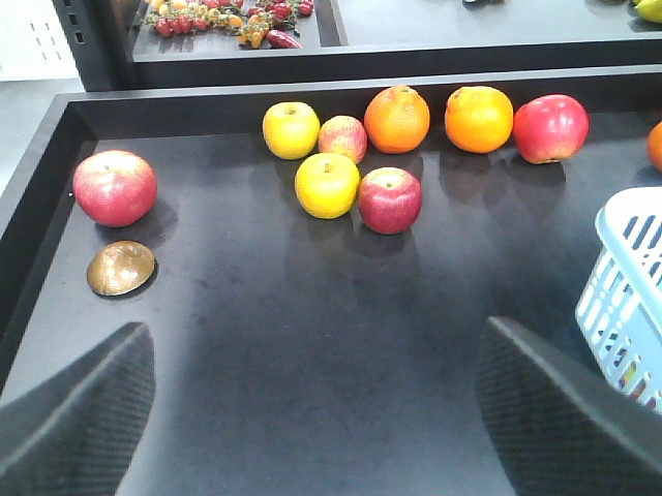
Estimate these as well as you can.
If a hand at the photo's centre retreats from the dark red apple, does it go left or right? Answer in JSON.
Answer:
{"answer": "left"}
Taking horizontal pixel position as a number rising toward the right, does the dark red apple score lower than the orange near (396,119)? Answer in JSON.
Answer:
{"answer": "no"}
